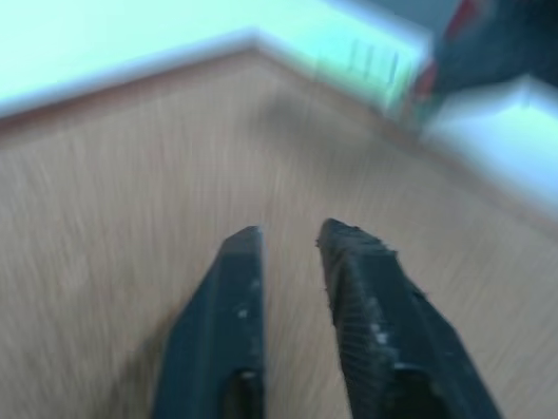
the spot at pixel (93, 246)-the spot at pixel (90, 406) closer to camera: the spot at pixel (90, 406)
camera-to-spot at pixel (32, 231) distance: 14 cm
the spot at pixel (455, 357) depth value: 6 cm
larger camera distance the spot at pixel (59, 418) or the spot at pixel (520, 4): the spot at pixel (520, 4)
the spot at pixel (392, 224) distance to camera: 22 cm
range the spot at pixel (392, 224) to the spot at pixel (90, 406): 17 cm
